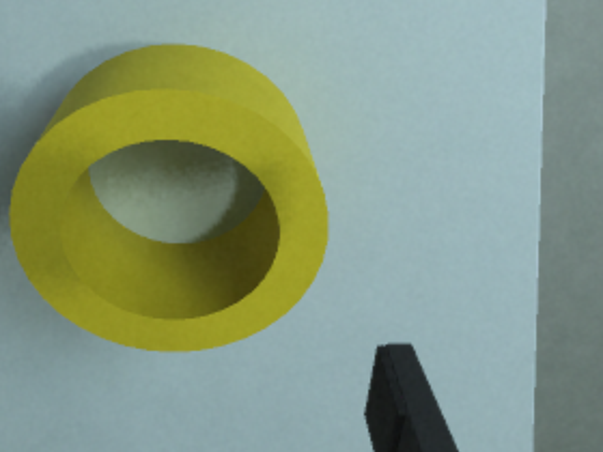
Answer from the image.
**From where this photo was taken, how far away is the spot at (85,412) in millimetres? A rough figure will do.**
307 mm

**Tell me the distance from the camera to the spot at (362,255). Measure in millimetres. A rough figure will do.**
269 mm

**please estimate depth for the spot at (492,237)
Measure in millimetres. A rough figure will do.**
273 mm

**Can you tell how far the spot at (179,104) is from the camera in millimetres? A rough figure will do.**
164 mm

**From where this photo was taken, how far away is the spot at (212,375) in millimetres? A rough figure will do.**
303 mm

